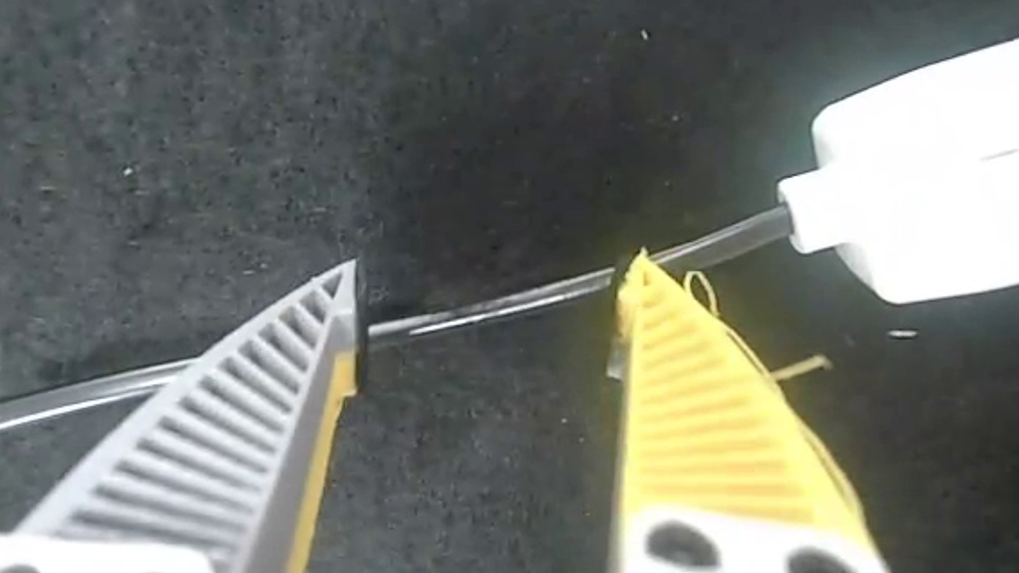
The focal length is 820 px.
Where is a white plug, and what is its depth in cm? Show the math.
Position in the image: (924, 189)
Endpoints: (903, 76), (943, 297)
Apparent size = √((943 - 903)² + (297 - 76)²) = 225 px
Physical size ≈ 3.1 cm
Distance from the camera = focal length × physical size / apparent size = 820 × 3.1 / 225 = 11.3 cm
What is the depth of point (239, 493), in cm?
8.2
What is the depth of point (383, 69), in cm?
12.2
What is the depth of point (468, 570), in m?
0.15
